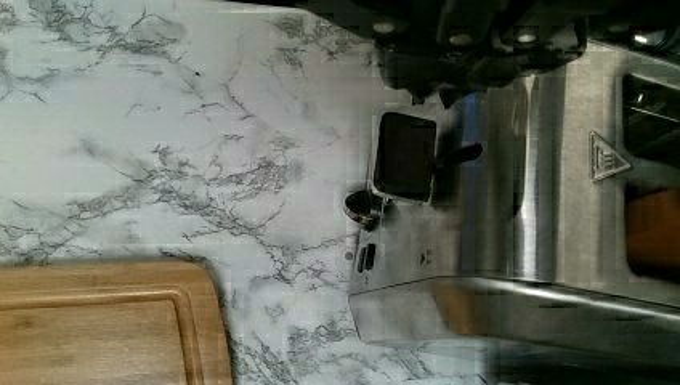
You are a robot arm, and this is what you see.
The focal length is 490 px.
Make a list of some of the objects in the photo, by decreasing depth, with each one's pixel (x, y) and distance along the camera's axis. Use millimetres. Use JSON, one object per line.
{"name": "wooden cutting board", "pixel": [161, 323], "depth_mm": 297}
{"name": "stainless steel toaster", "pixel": [514, 259], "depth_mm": 189}

